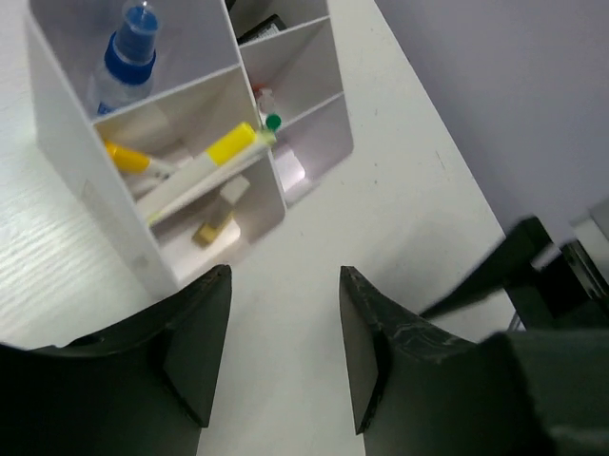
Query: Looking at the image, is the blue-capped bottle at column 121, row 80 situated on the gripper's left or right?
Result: left
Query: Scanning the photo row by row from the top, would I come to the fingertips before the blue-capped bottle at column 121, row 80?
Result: no
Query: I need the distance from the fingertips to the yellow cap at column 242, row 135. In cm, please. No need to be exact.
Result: ~11 centimetres
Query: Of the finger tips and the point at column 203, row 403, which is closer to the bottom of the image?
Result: the point at column 203, row 403
